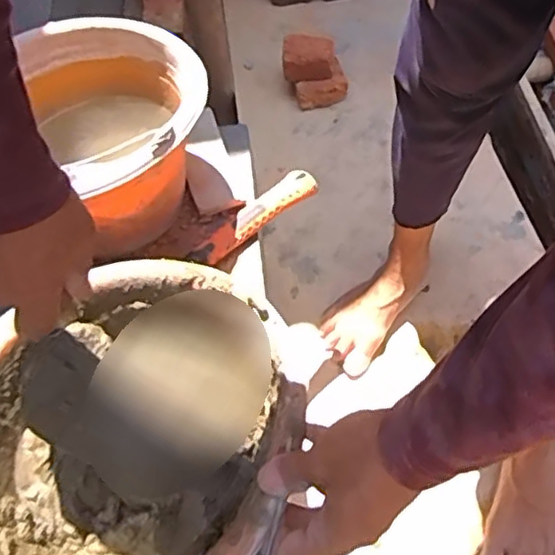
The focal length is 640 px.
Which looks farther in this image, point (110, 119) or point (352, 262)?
point (352, 262)

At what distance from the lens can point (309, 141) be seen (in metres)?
1.205

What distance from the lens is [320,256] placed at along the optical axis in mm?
1042

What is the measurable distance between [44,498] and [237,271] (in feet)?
0.925

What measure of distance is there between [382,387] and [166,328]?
0.452m

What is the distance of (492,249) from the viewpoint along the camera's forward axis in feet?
3.346

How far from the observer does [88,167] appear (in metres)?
0.568

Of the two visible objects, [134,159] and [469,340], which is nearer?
[469,340]

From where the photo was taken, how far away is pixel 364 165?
1156 mm

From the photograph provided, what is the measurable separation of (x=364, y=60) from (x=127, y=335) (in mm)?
1035

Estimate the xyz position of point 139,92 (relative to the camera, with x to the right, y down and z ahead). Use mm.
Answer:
(-157, -213, 730)

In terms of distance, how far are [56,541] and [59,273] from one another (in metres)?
0.227

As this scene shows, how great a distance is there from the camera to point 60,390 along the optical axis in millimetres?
488

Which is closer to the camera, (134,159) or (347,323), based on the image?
(134,159)

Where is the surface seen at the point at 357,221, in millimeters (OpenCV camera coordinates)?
(138, -98, 1080)

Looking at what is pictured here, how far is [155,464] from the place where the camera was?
543 mm

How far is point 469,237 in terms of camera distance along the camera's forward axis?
103.9 centimetres

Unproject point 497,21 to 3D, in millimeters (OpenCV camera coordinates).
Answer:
(204, -238, 546)

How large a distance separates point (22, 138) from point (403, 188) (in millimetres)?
580

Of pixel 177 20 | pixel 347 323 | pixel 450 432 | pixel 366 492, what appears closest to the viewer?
pixel 450 432

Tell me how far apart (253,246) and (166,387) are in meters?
0.220

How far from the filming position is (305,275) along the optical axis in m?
1.021

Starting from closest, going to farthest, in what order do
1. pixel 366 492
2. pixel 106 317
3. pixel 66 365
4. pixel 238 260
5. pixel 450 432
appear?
pixel 450 432 → pixel 366 492 → pixel 66 365 → pixel 106 317 → pixel 238 260
